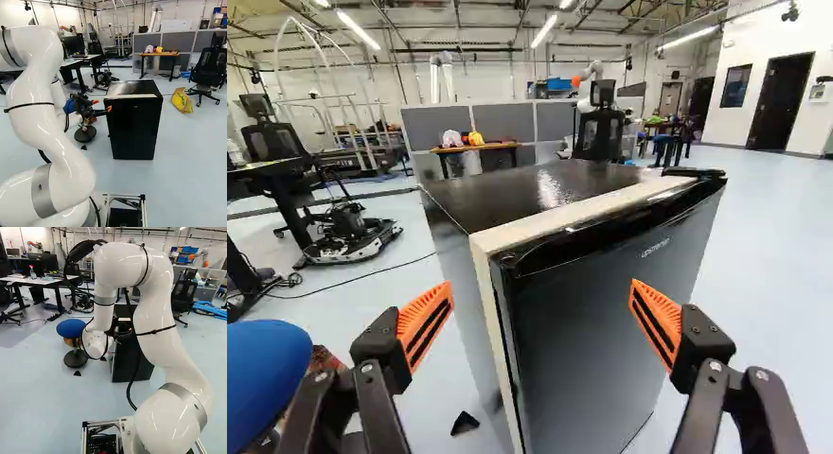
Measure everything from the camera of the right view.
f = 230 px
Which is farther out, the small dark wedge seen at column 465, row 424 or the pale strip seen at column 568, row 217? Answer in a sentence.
Between the pale strip seen at column 568, row 217 and the small dark wedge seen at column 465, row 424, the one that lies farther from the camera is the small dark wedge.
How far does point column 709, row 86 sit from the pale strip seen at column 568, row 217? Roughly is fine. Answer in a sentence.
The pale strip seen at column 568, row 217 and point column 709, row 86 are 907 centimetres apart.
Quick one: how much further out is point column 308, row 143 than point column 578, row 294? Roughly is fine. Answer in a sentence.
Seen from the camera, point column 308, row 143 lies further off than point column 578, row 294 by about 504 centimetres.
